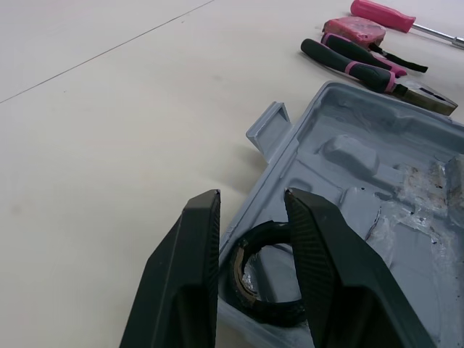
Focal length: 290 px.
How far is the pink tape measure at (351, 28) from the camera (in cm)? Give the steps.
Physical span: about 6.6 cm
Edges: (329, 20), (383, 40)
Span in pixels = sqrt((383 - 329)^2 + (40 - 20)^2) = 58 px
Depth = focal length * physical span / span in pixels = 290 * 6.6 / 58 = 33.0 cm
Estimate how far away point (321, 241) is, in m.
0.067
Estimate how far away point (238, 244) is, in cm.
12.7
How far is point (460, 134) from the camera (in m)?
0.194
